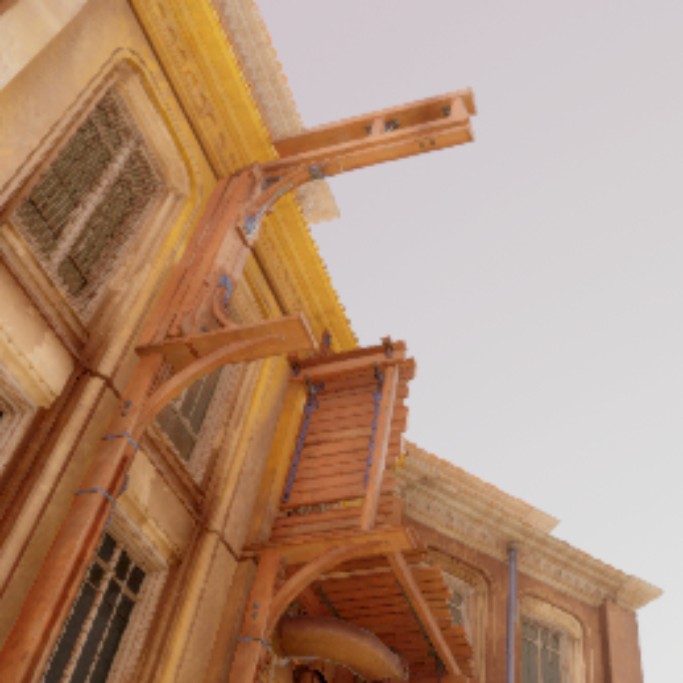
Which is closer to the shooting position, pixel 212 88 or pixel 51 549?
pixel 51 549

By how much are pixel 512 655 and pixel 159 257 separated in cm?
838

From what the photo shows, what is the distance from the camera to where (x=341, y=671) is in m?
11.3

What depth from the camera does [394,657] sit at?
33.5 ft

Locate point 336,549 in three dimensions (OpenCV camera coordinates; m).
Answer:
(-0.05, 2.35, 9.23)

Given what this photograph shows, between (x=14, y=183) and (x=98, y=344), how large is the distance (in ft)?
5.07

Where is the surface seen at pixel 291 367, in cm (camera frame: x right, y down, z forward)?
(-64, 45, 1203)

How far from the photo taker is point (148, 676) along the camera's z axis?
7.74 m

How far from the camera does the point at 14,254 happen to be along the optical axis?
767 cm

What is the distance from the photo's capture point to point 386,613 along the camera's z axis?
1034 centimetres

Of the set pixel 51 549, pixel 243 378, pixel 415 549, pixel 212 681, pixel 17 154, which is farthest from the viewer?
pixel 243 378

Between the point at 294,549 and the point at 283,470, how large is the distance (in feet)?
4.79

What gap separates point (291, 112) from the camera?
750 inches

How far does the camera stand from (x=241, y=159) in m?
11.3

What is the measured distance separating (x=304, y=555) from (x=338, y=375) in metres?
2.95

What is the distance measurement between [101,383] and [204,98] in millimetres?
4288

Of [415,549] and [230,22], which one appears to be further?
[230,22]

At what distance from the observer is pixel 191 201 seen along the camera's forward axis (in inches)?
409

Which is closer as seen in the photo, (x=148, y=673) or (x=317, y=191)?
(x=148, y=673)

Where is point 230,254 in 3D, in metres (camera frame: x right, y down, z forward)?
(-1.14, -0.85, 9.73)

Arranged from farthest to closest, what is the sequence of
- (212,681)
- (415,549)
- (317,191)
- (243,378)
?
(317,191) > (243,378) > (415,549) > (212,681)

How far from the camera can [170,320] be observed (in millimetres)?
8786

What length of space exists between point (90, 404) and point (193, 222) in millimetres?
3185
